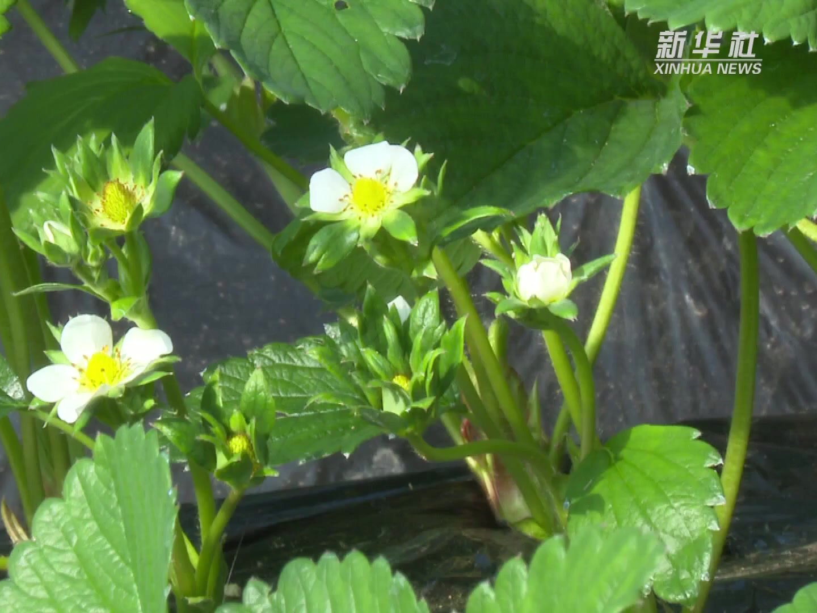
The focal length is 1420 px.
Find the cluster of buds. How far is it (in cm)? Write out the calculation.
Pixel: (102, 215)
Opposite edges: (87, 289), (150, 121)
Span in the image = √((150 − 87)² + (289 − 121)²) = 179 px
True span ≈ 3.2 cm
Distance = focal length × true span / span in the image = 1420 × 3.2 / 179 = 25.4 cm
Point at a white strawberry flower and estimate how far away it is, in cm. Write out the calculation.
Pixel: (96, 363)
Opposite edges: (30, 393), (163, 332)
Span in the image = √((163 − 30)² + (393 − 332)²) = 146 px
True span ≈ 2.7 cm
Distance = focal length × true span / span in the image = 1420 × 2.7 / 146 = 26.3 cm
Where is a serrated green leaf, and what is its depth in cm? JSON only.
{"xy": [87, 117], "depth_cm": 33.9}
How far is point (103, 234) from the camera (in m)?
0.250
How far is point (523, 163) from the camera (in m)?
0.307
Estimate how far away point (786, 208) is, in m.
0.291
